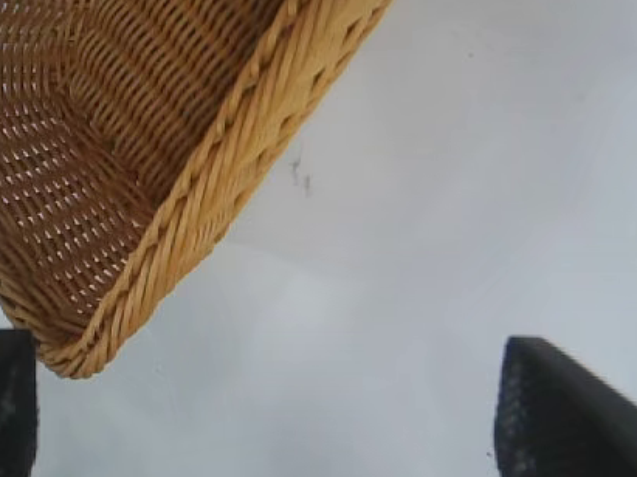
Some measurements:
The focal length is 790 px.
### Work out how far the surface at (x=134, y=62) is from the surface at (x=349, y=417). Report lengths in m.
approx. 0.184 metres

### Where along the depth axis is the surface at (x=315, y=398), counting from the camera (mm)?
approx. 344 millimetres

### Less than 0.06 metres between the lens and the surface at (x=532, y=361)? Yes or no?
no

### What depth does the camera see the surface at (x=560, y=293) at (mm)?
approx. 275 millimetres

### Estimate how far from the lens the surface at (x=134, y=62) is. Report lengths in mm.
approx. 357 millimetres

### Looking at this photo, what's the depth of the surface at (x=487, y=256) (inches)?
approx. 11.3 inches

